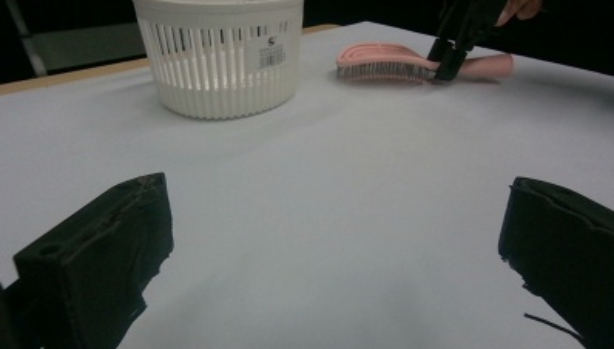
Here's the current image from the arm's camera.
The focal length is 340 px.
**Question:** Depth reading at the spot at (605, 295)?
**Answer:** About 64 mm from the camera.

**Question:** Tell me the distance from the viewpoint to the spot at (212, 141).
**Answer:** Roughly 287 mm from the viewpoint.

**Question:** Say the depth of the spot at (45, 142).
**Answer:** I'd estimate 270 mm.

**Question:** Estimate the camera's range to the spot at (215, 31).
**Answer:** Approximately 265 mm.

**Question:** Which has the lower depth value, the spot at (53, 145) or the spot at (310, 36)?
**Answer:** The spot at (53, 145) is nearer.

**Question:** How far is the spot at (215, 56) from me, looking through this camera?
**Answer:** Around 280 mm.

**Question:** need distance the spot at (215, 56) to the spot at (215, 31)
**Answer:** 21 mm or so.

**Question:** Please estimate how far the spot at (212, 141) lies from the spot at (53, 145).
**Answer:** roughly 126 mm

